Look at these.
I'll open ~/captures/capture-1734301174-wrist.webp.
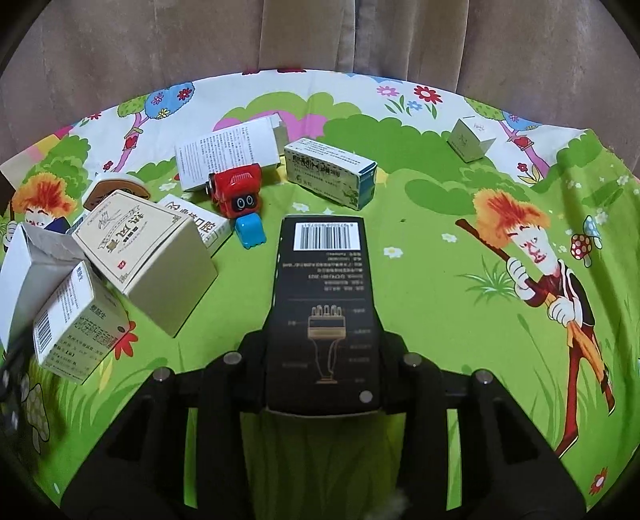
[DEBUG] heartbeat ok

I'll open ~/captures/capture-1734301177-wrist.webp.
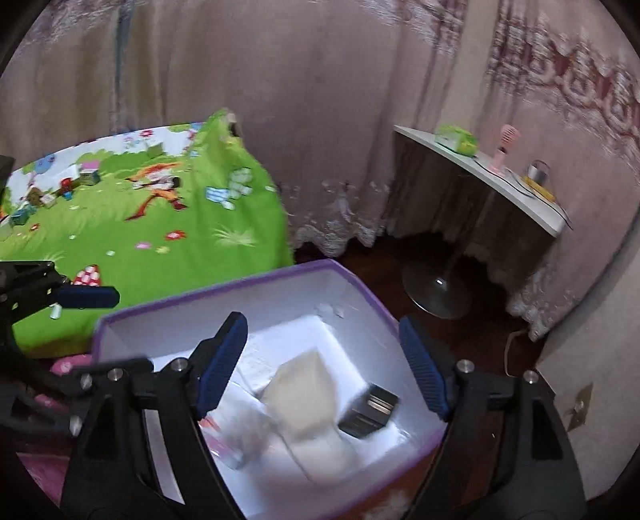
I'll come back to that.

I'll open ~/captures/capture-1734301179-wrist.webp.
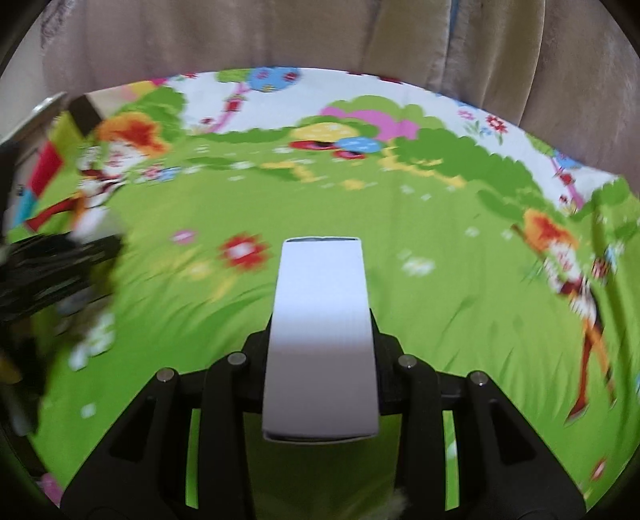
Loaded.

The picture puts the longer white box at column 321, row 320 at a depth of 0.08 m.
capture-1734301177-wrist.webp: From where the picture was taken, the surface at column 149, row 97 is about 0.47 m away.
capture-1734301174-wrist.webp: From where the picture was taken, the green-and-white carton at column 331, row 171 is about 0.17 m away.
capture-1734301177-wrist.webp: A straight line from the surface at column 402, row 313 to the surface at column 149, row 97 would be 1.26 m long.
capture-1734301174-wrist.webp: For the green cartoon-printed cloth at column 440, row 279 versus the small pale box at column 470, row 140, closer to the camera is the green cartoon-printed cloth.
